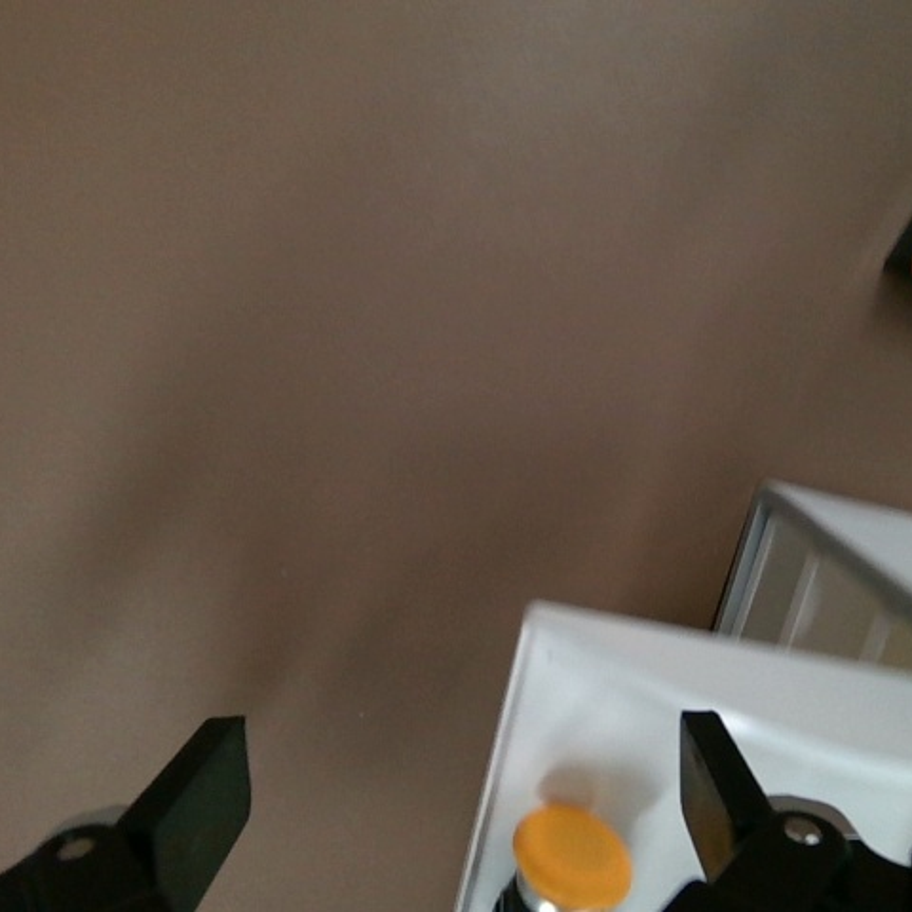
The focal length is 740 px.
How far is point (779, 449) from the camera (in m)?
0.440
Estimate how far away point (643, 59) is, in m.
0.384
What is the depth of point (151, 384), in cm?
43.0
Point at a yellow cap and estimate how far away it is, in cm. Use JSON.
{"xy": [574, 859], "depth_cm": 22.6}
